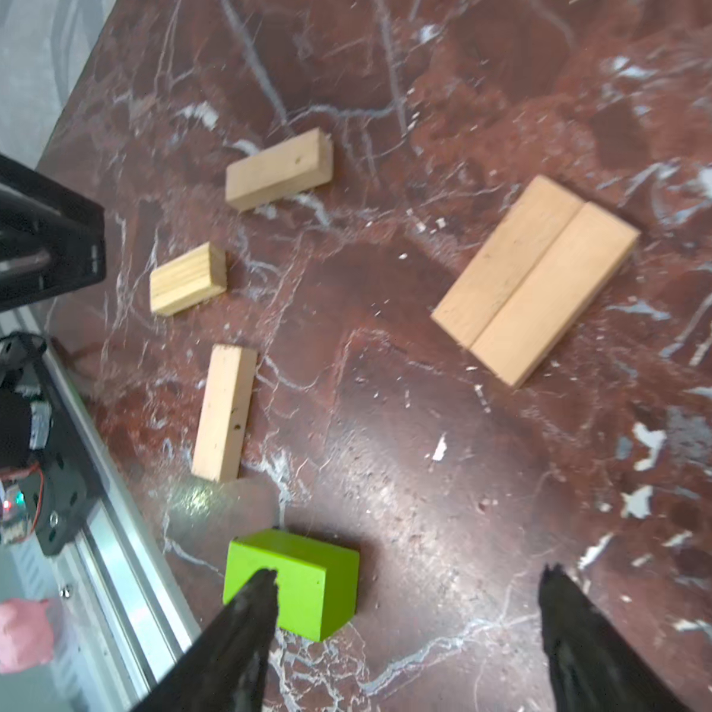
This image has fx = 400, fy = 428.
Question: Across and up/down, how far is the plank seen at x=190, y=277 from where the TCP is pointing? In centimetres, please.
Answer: Left: 14.0 cm, up: 1.1 cm.

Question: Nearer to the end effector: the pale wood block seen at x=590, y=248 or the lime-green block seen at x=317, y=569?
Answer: The lime-green block.

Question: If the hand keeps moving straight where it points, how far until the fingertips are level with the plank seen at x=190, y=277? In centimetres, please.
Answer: 20.6 cm.

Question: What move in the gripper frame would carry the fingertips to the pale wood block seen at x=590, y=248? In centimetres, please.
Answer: Right: 7.8 cm, up: 5.1 cm, forward: 10.2 cm.

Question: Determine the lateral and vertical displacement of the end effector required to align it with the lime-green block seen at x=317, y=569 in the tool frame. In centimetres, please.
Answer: Left: 3.7 cm, down: 7.4 cm.

